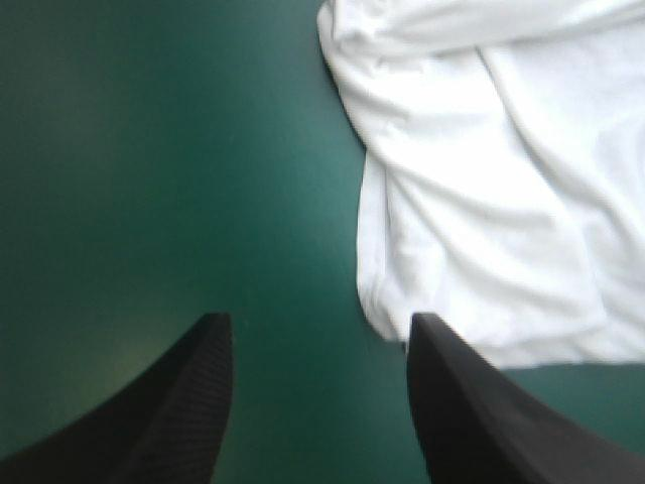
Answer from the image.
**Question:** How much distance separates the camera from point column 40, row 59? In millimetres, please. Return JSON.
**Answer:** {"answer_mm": 365}

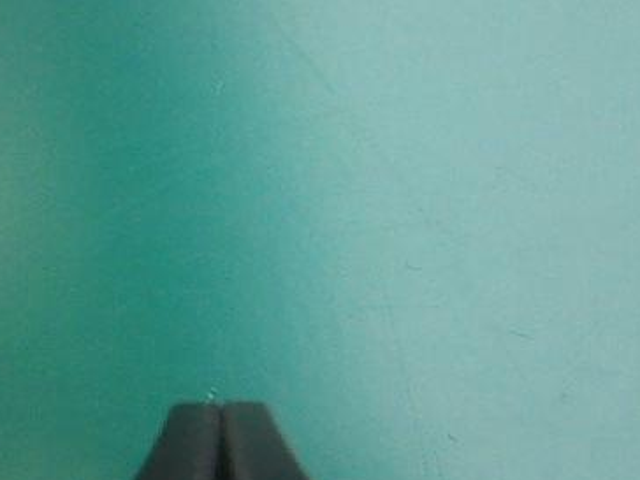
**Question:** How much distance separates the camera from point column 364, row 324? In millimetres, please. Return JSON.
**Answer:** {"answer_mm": 324}

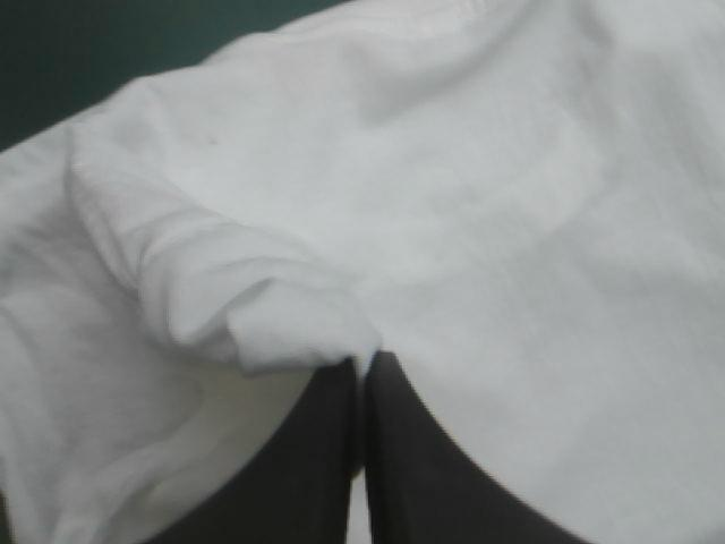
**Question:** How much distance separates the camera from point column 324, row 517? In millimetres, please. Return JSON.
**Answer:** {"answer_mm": 63}

